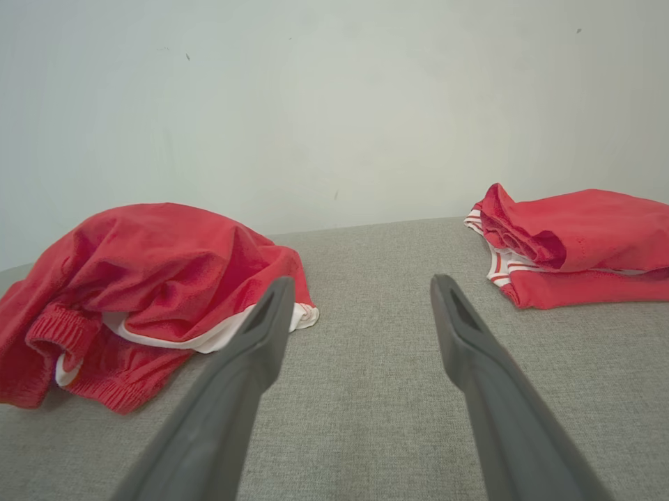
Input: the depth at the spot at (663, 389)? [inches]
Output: From the viewpoint of this photo, the spot at (663, 389) is 6.4 inches away.
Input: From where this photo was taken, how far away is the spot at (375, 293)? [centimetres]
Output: The distance between the lens and the spot at (375, 293) is 29.2 centimetres.
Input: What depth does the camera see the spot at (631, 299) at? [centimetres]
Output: From the lens, the spot at (631, 299) is about 22.2 centimetres away.
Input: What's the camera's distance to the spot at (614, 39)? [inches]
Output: The distance between the lens and the spot at (614, 39) is 17.4 inches.
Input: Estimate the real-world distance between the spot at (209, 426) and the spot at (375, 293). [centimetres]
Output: Going straight from the spot at (209, 426) to the spot at (375, 293) covers 23.7 centimetres.
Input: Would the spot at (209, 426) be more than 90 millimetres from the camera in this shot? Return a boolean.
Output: False
